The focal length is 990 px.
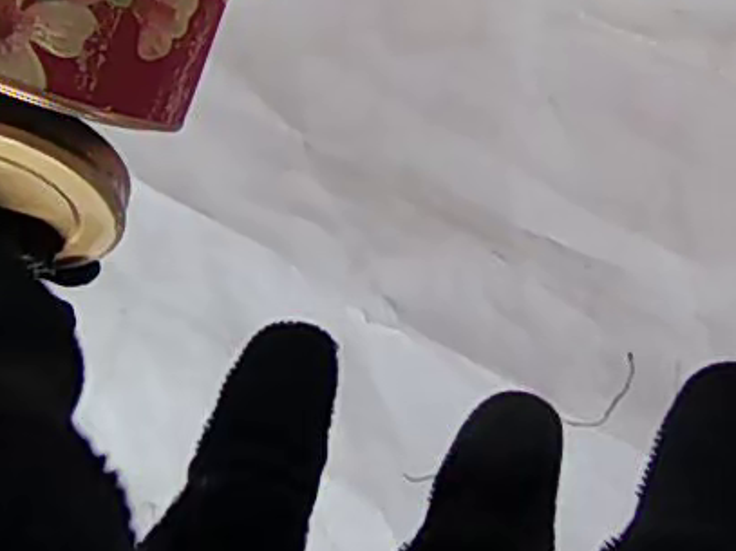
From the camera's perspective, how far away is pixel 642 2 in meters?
0.501

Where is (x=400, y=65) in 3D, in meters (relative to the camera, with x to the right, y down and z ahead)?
(0.018, -0.115, 0.536)

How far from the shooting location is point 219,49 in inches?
22.37

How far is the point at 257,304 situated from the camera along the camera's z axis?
55.5 centimetres

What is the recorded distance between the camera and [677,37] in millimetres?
496

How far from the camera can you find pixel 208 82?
0.569 meters

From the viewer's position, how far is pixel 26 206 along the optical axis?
345 millimetres

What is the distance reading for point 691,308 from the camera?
0.490 m

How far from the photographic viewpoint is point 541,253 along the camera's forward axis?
51.2 centimetres

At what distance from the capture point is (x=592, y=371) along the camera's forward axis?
19.77 inches

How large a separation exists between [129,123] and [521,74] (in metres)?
0.265

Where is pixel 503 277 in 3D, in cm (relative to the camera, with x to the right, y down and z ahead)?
(7.0, 0.0, 51.7)

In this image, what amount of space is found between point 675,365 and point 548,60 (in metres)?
0.168

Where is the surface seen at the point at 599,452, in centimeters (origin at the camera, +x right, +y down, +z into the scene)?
(11.4, 8.7, 50.0)

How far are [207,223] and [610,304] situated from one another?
0.228 meters

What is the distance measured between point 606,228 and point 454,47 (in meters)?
0.126
